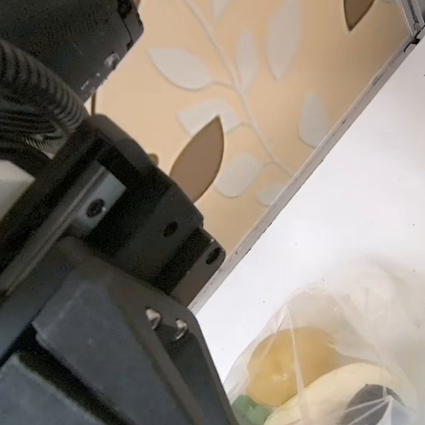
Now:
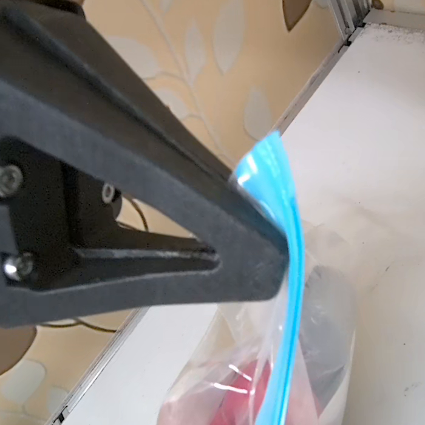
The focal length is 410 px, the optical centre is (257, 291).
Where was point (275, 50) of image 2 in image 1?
[334, 52]
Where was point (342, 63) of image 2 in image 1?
[407, 64]
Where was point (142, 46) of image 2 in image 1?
[192, 57]
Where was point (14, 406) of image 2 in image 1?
hidden
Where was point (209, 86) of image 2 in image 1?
[262, 93]
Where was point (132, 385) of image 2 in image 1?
hidden
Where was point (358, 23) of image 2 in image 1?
out of view
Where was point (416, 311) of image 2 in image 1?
out of view
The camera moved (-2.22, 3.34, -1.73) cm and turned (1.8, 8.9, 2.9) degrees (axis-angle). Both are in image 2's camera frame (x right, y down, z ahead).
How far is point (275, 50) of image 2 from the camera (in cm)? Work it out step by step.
Same point in image 1: (334, 52)
Lens distortion: small, but non-square pixels can throw off triangulation
Depth by eye ~ 53.8 cm
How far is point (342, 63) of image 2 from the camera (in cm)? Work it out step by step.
Same point in image 1: (407, 64)
Lens distortion: small, but non-square pixels can throw off triangulation
Depth by eye ~ 51.3 cm
